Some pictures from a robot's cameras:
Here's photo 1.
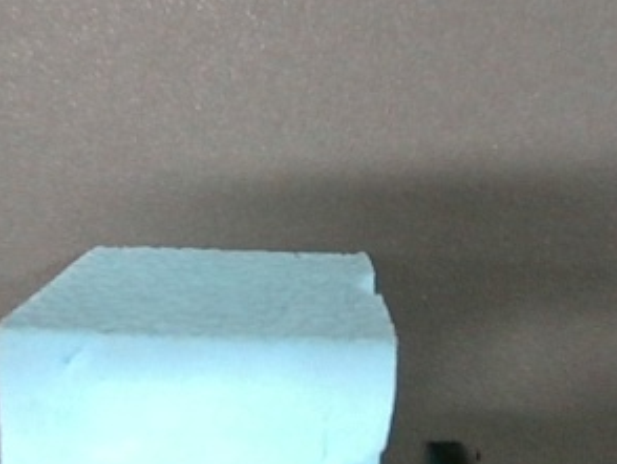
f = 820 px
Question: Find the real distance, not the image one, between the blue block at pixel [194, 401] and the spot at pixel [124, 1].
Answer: 9.1 centimeters

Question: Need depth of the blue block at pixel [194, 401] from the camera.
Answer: 10.5 centimeters

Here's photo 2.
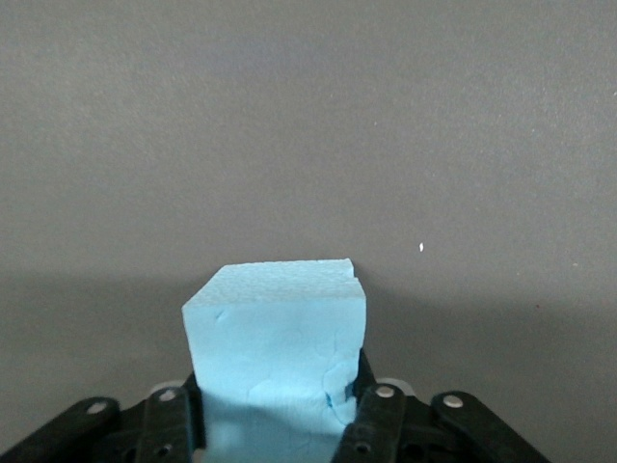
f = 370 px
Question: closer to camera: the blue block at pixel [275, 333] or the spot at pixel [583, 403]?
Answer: the blue block at pixel [275, 333]

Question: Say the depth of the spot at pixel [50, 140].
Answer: 17.4 centimeters

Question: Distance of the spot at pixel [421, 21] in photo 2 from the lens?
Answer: 17.1 centimeters

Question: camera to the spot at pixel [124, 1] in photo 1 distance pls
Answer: 16.1 centimeters

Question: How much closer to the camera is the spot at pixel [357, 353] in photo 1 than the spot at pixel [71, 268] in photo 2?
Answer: 7.3 centimeters

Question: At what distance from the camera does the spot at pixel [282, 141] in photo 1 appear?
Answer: 16.5 centimeters

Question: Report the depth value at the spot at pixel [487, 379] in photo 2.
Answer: 18.5 centimeters

